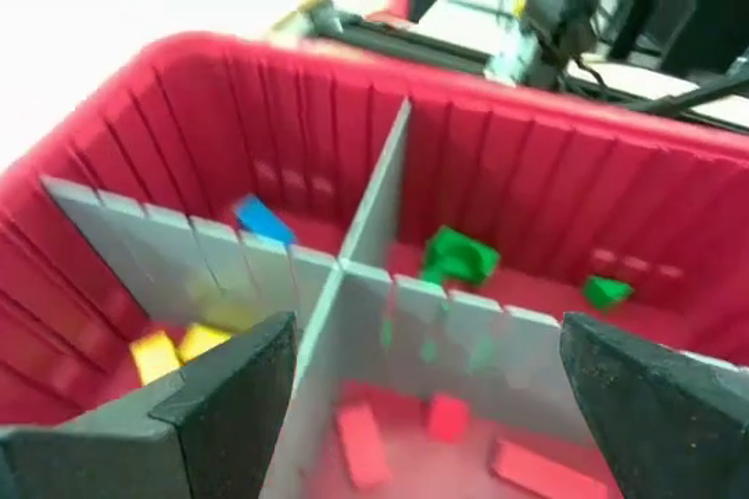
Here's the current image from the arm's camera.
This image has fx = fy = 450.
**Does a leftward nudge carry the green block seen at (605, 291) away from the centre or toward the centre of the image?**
Toward the centre

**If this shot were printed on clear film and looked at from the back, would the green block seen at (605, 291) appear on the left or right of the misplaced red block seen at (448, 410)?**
Left

